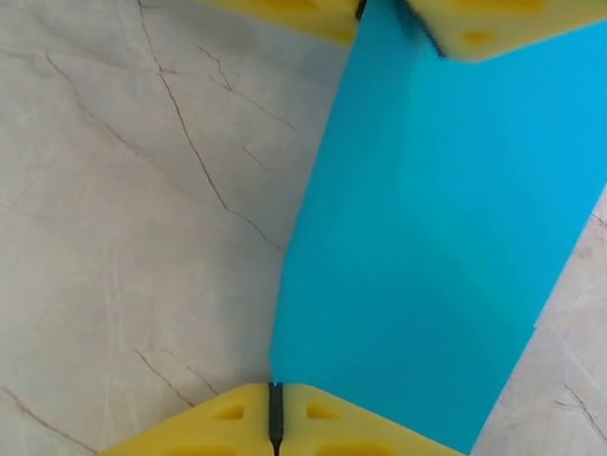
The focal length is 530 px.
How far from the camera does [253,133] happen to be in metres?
0.11

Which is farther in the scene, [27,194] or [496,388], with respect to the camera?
[496,388]

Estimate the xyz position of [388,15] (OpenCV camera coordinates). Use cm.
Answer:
(1.3, -3.3, 8.1)

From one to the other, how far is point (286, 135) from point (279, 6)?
1.50 inches

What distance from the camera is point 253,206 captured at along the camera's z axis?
10.6 centimetres

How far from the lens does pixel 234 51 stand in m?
0.11

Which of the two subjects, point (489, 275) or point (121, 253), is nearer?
point (121, 253)

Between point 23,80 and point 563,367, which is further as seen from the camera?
point 563,367

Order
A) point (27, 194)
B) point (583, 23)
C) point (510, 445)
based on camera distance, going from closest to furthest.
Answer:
point (583, 23) < point (27, 194) < point (510, 445)

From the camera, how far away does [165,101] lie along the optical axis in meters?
0.10

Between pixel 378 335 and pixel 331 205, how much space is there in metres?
0.03

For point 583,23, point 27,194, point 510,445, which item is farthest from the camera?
point 510,445

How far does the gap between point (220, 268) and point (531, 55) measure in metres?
0.09

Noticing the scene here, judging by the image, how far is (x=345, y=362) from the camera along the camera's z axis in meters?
0.10

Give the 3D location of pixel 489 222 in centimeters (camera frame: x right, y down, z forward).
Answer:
(4.0, -0.1, 11.8)

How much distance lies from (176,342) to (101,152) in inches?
1.49

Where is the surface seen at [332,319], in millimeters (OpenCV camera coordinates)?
(5, 18, 103)

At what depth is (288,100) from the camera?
0.374 feet

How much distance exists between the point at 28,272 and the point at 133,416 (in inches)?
1.20

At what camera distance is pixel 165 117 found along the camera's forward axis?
10.2cm

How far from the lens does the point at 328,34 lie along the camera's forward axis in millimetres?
85

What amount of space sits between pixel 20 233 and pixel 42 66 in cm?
3.2

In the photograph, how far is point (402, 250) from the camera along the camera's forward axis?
0.352 feet
